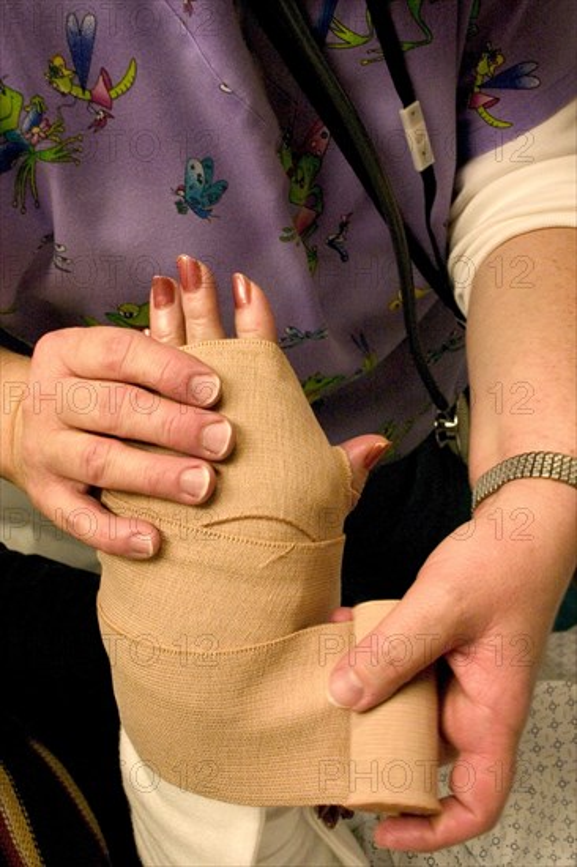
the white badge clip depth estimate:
0.58 m.
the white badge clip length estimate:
0.03 m.
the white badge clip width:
0.01 m.
